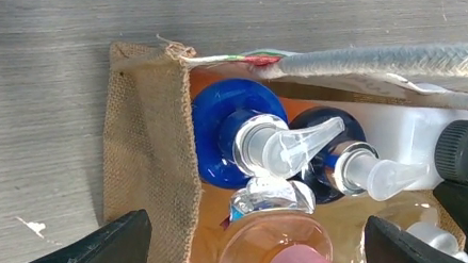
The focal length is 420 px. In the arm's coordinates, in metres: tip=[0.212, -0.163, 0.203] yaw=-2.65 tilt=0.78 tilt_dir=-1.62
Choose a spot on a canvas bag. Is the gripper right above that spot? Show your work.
Canvas bag: pixel (149, 149)
Spot straight below the gripper: (202, 183)
Offset right in the image ≈ -0.011 m
Offset up in the image ≈ 0.007 m
Image right, in the arm's axes = (cos(yaw), sin(yaw)) = (cos(-2.65), sin(-2.65)) = (-0.882, -0.472)
Image up, in the arm's axes = (-sin(yaw), cos(yaw)) = (0.472, -0.882)
Move = offset right × image right + offset up × image up = -0.011 × (-0.882, -0.472) + 0.007 × (0.472, -0.882) = (0.013, -0.001) m
New position = tip + move = (0.212, -0.163) + (0.013, -0.001) = (0.225, -0.164) m
Distance to move = √(0.013² + (-0.001)²) = 0.013 m
Lined up (within 0.02 m)? 0.013 < 0.02, so yes
